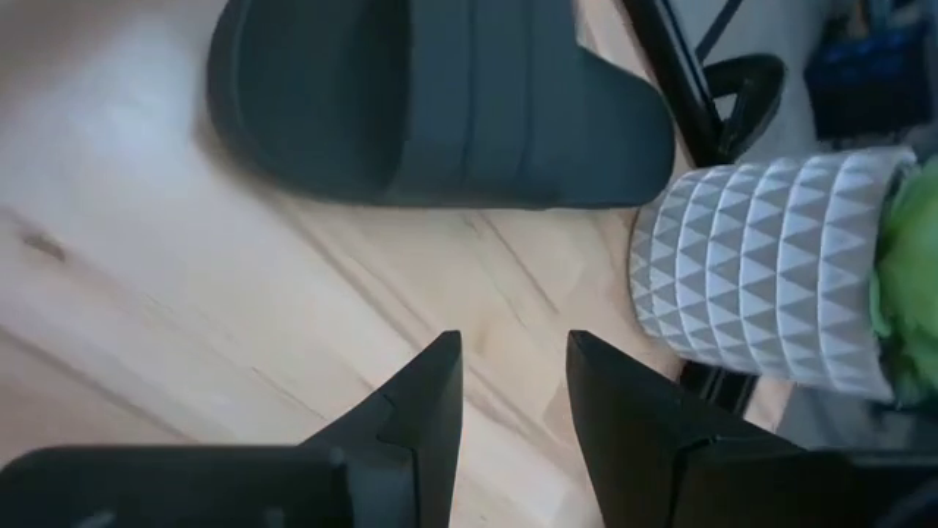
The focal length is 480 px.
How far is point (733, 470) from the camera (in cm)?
4.9
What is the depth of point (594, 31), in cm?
28.1
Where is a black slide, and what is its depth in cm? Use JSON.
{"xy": [440, 103], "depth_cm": 15.9}
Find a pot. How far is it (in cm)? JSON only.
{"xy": [770, 270], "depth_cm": 24.2}
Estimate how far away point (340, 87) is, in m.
0.16
